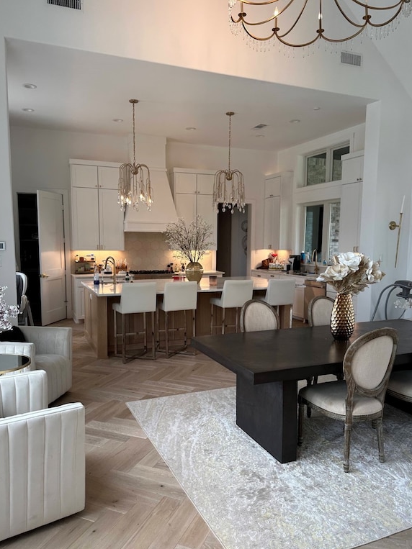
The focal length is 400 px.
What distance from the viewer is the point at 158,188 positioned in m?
7.53

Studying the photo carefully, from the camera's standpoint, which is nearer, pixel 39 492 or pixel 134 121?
pixel 39 492

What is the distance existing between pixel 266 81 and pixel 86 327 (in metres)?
3.99

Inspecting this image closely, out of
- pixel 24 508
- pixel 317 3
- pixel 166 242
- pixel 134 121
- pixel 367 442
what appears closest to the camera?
pixel 24 508

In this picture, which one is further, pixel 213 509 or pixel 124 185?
pixel 124 185

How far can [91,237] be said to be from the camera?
7.24 metres

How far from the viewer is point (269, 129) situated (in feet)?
22.8

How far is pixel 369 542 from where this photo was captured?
1.96m

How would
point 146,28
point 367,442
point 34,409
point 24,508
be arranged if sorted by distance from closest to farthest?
point 24,508 → point 34,409 → point 367,442 → point 146,28

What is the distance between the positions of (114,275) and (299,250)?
4.22 meters

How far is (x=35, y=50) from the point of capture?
4010mm

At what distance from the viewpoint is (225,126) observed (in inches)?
266

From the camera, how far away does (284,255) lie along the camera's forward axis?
339 inches

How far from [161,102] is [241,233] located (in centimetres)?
499

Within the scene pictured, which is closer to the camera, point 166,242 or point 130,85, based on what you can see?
point 130,85

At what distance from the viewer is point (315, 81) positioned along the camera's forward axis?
5.03 m

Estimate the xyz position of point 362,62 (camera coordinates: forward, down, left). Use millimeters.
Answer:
(5318, -2744, -2029)

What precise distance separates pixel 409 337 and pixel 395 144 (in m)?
3.51

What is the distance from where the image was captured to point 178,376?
4362mm

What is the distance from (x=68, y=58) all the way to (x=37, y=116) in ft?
8.11

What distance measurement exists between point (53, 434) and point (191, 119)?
551 centimetres

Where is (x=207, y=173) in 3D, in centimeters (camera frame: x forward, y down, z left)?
(804, -200, -2)

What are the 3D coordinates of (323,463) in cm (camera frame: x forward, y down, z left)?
(266, 126, -78)
